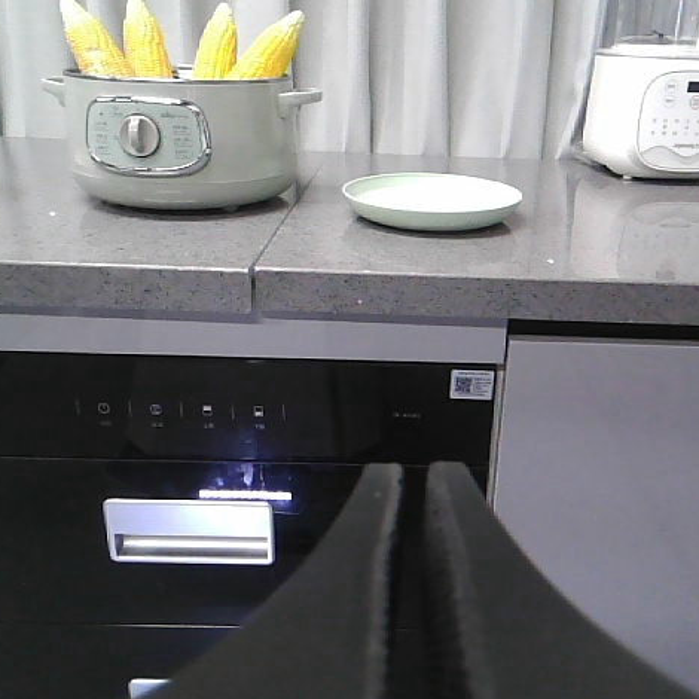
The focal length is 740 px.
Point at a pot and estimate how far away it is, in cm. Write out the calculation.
Location: (177, 145)
Edges: (69, 138), (295, 144)
Size in the image = √((295 − 69)² + (144 − 138)²) = 226 px
Actual size ≈ 22.7 cm
Distance from the camera = focal length × actual size ÷ size in the image = 740 × 22.7 ÷ 226 = 74.3 cm
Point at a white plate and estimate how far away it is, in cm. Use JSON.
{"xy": [452, 194], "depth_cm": 91.8}
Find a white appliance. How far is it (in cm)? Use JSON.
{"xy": [667, 104], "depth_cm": 102.3}
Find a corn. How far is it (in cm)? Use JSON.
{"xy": [266, 58], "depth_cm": 80.1}
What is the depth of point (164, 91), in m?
0.711
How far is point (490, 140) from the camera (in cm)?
126.1
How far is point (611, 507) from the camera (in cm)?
76.7
